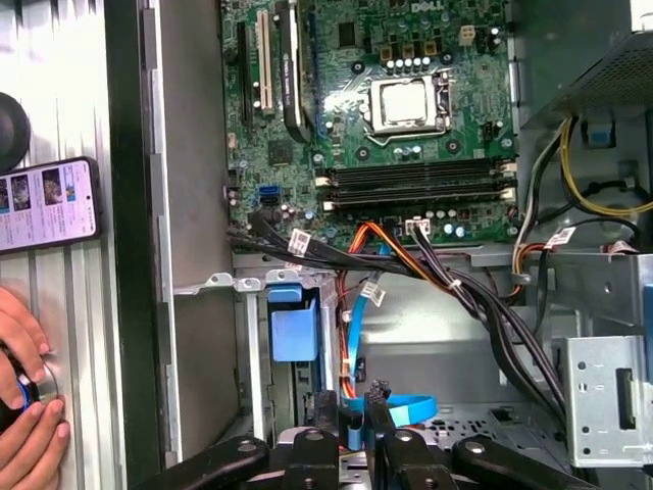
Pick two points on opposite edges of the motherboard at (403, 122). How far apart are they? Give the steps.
Actual span ≈ 24.1 cm
Opposite edges: (227, 125), (512, 121)
Span in pixels = √((512 - 227)² + (125 - 121)²) = 285 px
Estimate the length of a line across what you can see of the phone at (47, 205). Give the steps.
Actual span ≈ 7.9 cm
Opposite edges: (42, 164), (53, 245)
Span in pixels = √((53 - 42)² + (245 - 164)²) = 82 px
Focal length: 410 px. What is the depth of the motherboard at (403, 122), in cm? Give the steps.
Distance from the camera = focal length · actual span / span in pixels = 410 · 24.1 / 285 = 34.7 cm
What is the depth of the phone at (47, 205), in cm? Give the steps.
Distance from the camera = focal length · actual span / span in pixels = 410 · 7.9 / 82 = 39.5 cm
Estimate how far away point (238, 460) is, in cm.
10.0
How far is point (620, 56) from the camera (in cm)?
21.5
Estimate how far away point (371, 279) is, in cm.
30.4
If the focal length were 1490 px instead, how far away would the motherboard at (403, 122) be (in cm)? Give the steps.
Distance from the camera = focal length · actual span / span in pixels = 1490 · 24.1 / 285 = 126.0 cm
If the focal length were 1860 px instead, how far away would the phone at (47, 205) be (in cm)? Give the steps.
Distance from the camera = focal length · actual span / span in pixels = 1860 · 7.9 / 82 = 179.2 cm
